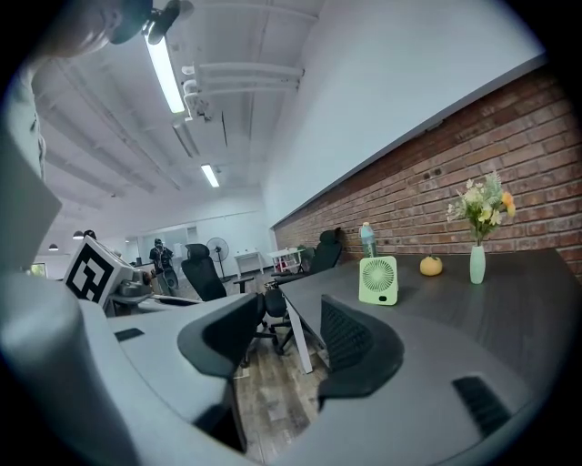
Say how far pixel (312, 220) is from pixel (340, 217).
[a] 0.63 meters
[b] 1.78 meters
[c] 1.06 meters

a

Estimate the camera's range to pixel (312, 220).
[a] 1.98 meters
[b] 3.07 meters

a

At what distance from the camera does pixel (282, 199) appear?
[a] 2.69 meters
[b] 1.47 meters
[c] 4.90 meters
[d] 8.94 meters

a

